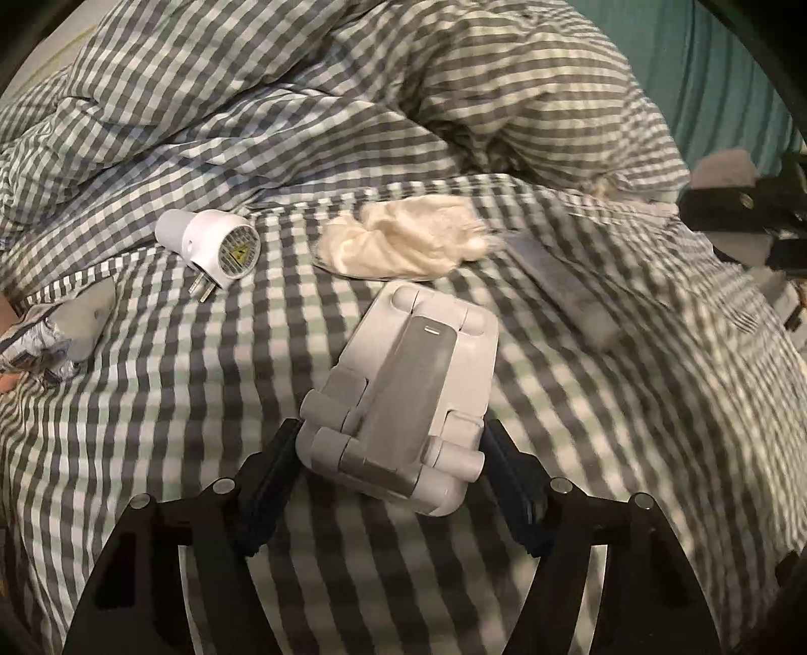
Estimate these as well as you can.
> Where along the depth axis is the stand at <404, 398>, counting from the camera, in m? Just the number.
0.105
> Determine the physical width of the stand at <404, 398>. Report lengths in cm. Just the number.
6.0
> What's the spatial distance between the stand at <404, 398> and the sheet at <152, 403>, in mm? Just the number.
124
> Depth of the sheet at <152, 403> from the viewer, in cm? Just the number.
11.8
